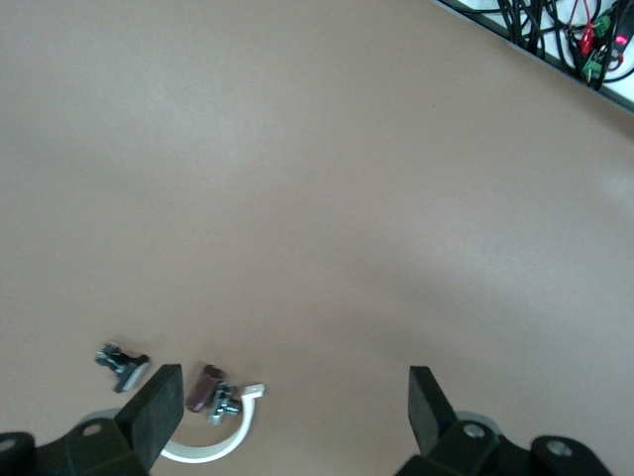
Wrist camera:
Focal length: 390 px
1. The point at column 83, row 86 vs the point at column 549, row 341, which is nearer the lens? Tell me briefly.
The point at column 83, row 86 sits closer.
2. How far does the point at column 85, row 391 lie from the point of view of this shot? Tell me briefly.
Around 54.8cm.
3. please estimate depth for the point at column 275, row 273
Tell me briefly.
53.7cm.
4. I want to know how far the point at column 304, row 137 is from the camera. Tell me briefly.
51.3cm, roughly.
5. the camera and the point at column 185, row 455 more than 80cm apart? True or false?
False.
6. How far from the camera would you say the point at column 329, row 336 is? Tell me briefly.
Around 55.4cm.
